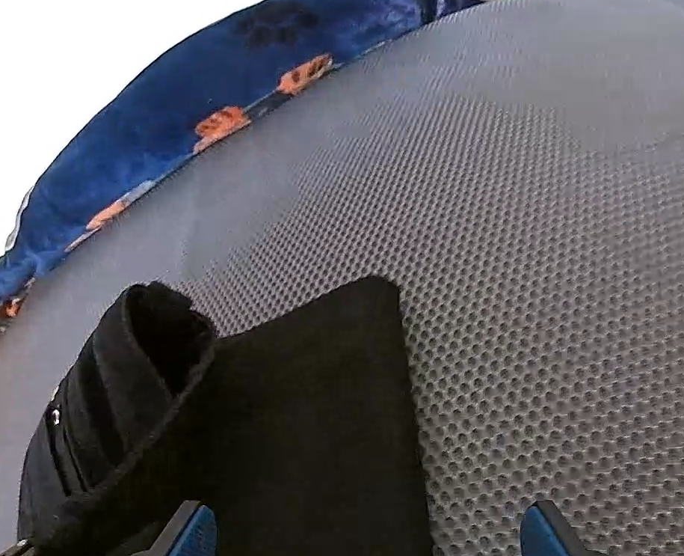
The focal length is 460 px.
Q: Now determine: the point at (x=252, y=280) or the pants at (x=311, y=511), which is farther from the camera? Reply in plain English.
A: Between the point at (x=252, y=280) and the pants at (x=311, y=511), the greater distance from the camera belongs to the point at (x=252, y=280).
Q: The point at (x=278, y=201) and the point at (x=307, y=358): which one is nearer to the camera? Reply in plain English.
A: Measured from the camera, the closer of the point at (x=278, y=201) and the point at (x=307, y=358) is the point at (x=307, y=358).
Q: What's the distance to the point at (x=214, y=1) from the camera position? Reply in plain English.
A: Looking through the camera, the point at (x=214, y=1) is about 433 mm away.
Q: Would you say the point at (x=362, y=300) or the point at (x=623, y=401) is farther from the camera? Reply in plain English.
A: Of the point at (x=362, y=300) and the point at (x=623, y=401), the more distant from the viewpoint is the point at (x=362, y=300).
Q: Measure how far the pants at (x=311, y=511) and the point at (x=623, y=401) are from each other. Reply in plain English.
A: The straight-line distance between the pants at (x=311, y=511) and the point at (x=623, y=401) is 131 mm.
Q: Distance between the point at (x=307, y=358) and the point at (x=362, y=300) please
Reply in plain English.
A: The Euclidean distance from the point at (x=307, y=358) to the point at (x=362, y=300) measures 37 mm.
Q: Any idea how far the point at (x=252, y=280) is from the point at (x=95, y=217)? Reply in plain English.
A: As the crow flies, the point at (x=252, y=280) to the point at (x=95, y=217) is 326 mm.
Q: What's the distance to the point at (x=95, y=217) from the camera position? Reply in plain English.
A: In this image, the depth of the point at (x=95, y=217) is roughly 508 mm.
